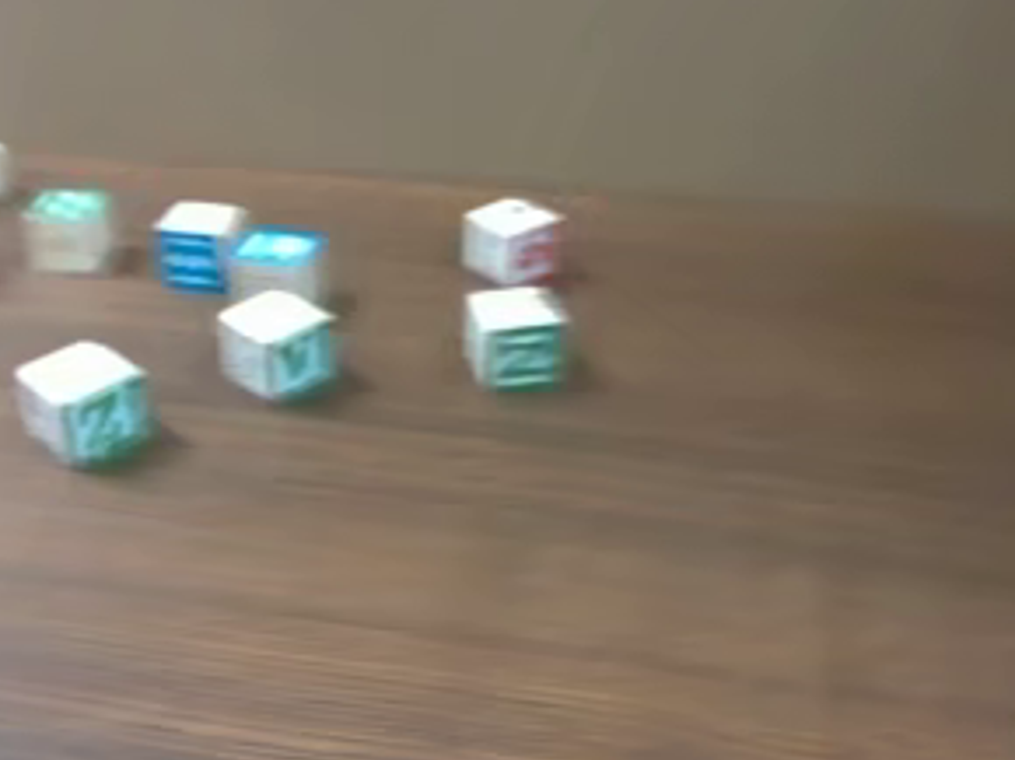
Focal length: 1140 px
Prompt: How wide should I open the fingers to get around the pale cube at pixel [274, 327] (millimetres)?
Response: 44

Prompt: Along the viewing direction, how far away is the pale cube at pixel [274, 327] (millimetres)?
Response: 443

